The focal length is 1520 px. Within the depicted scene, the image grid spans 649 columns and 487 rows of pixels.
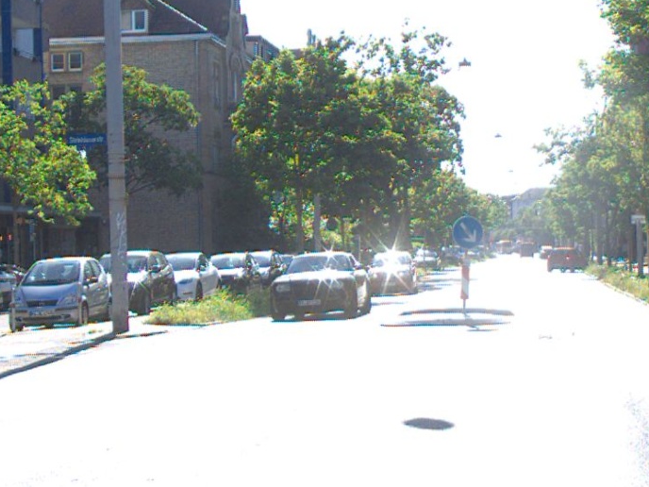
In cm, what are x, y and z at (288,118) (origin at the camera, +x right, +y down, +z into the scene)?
(-119, -389, 4979)

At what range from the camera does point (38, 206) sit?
212ft

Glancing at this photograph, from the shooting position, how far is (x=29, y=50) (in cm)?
7705

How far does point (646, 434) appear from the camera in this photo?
1229 centimetres

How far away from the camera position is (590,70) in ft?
117

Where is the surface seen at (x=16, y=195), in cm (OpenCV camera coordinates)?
(-1242, -184, 6162)

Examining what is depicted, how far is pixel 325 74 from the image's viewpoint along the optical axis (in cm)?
5031

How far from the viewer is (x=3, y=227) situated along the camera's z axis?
72.5 meters

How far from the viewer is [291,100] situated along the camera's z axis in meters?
48.9

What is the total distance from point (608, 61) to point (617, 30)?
2.78 ft

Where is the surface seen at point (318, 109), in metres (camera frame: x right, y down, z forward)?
(-0.20, -4.26, 50.72)

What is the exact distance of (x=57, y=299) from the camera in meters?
34.1

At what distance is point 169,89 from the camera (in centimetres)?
7625
